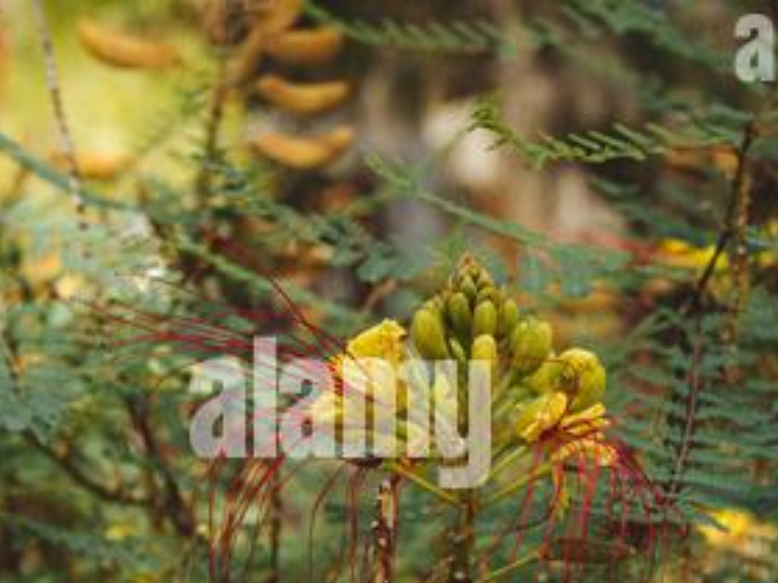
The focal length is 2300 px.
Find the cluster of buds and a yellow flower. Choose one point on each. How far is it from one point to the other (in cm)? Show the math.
Cluster of buds: pixel (472, 383), depth ~ 76.5 cm
Yellow flower: pixel (561, 419), depth ~ 77.4 cm
Difference in the image plane ~ 3.3 cm
Depth difference = 77.4 - 76.5 = 0.9 cm
Total distance = sqrt(difference in the image plane**2 + depth difference**2) = sqrt(3.3**2 + 0.9**2) = 3.4 cm
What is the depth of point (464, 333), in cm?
78.6
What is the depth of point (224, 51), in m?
1.21
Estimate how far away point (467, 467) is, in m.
0.76
